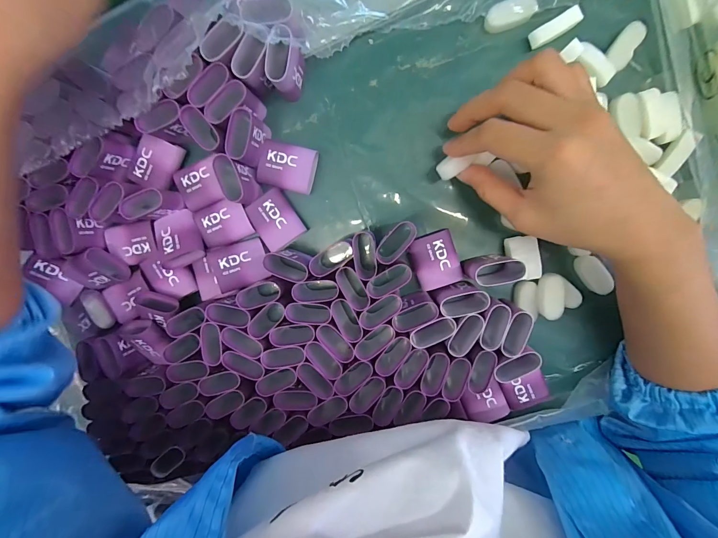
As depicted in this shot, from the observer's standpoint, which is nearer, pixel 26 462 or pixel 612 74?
pixel 26 462

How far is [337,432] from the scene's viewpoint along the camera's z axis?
256 millimetres

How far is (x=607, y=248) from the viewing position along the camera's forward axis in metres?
0.19

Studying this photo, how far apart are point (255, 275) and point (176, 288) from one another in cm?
7.0

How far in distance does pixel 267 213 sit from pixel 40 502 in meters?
0.21

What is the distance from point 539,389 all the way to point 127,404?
334mm

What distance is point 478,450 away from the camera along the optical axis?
183 millimetres

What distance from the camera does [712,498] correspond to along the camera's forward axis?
0.628 feet

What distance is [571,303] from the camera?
258mm

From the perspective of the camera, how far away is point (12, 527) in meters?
0.16

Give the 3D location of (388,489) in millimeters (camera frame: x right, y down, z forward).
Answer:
(14, 108, 162)

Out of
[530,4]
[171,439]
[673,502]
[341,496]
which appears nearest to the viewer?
[341,496]

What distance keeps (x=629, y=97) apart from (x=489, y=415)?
26.0 centimetres

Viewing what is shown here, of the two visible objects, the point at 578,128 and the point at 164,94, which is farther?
the point at 164,94

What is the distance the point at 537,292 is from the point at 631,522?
0.476 ft

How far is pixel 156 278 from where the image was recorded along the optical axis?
0.28 m

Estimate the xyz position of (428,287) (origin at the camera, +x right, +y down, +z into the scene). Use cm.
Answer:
(5.5, 1.5, 26.2)

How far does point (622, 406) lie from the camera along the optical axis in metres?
0.24

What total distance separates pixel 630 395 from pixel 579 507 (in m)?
0.10

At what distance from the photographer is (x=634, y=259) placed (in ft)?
0.62

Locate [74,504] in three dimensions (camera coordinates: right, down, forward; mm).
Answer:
(-156, 130, 182)

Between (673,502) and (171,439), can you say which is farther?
(171,439)

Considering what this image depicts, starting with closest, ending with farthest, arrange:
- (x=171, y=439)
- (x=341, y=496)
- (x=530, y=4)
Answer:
(x=341, y=496), (x=530, y=4), (x=171, y=439)
